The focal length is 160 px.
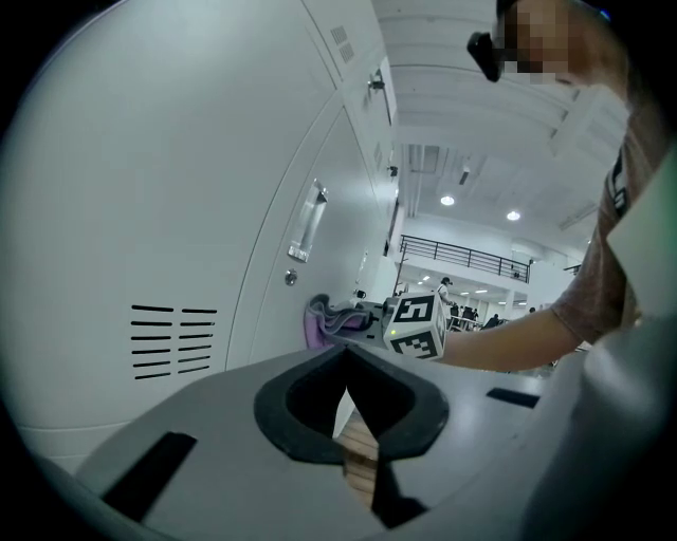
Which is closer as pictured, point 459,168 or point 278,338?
point 278,338

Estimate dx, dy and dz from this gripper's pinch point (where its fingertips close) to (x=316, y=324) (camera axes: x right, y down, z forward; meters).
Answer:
(-0.048, 0.039, 0.147)

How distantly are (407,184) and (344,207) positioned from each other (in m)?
5.779

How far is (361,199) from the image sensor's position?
34.5 centimetres

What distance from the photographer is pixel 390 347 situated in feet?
0.628

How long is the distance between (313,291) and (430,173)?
221.09 inches

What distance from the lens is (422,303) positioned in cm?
20.4

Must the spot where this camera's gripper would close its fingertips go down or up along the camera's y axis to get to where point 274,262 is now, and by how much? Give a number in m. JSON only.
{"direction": "up", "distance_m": 0.061}

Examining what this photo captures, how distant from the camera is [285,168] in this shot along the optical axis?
0.466 feet

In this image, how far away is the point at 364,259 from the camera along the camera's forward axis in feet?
1.550

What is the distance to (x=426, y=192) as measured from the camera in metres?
5.106

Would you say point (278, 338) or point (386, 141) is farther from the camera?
point (386, 141)

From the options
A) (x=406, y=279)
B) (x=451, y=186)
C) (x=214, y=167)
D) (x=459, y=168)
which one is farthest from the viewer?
(x=406, y=279)

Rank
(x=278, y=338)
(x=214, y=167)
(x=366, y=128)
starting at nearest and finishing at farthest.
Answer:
(x=214, y=167) < (x=278, y=338) < (x=366, y=128)

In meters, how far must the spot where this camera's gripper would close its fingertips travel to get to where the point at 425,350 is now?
0.136

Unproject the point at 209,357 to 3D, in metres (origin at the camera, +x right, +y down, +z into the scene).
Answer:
(-0.119, 0.080, 0.110)

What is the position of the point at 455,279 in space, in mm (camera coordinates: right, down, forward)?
(4327, 377, 5292)

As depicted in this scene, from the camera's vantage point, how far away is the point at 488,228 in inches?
200.20

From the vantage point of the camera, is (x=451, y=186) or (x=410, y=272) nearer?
(x=451, y=186)

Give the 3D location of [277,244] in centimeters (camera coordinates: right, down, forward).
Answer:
(-6.7, -2.7, 16.2)

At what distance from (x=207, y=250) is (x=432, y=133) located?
6.189 ft

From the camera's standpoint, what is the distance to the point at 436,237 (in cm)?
579.6

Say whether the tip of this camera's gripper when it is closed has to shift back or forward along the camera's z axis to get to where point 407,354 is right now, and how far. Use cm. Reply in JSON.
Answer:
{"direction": "forward", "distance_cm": 8.0}

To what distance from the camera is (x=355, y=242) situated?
1.239ft

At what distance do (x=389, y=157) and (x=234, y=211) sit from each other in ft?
1.955

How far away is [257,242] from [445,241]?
7.051 metres

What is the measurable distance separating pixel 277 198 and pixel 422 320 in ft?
0.702
